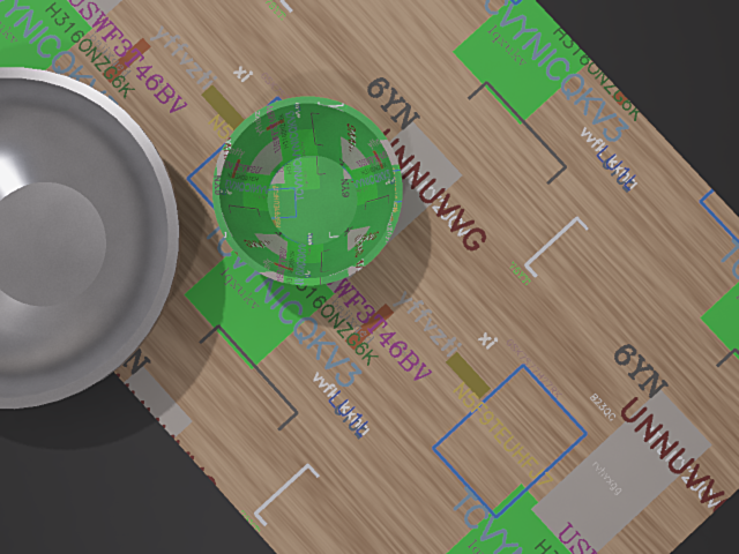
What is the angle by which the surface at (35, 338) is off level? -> 28°.
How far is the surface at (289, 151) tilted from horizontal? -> 55°.
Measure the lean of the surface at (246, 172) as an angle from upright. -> 31°.
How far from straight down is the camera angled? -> 2°.
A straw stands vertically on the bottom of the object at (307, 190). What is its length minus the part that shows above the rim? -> 3.0 cm.
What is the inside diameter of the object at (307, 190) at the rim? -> 7.6 cm.
